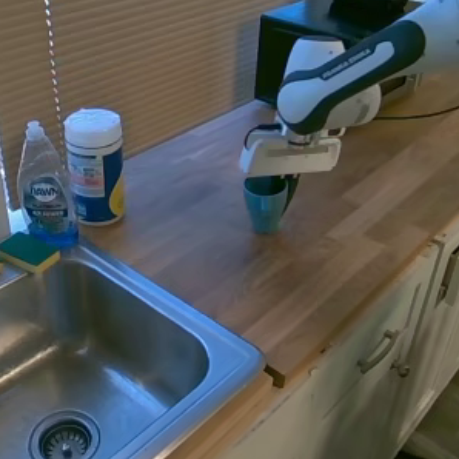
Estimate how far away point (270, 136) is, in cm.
108.8
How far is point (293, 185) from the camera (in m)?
1.162
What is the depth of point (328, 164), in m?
1.160
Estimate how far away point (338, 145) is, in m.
1.139
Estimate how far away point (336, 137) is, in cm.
112.4
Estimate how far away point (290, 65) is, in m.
1.046
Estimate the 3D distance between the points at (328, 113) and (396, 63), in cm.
13.3
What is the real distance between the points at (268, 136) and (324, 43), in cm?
18.1
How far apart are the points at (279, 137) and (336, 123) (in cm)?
14.6
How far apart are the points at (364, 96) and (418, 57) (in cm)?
16.2
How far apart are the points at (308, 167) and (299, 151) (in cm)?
4.2
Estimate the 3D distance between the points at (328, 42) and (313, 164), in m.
0.239
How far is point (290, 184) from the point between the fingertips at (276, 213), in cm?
7.1
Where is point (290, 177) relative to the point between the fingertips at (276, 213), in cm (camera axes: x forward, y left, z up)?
-4.7, -1.6, 6.8
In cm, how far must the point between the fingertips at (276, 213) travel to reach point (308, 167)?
11.4
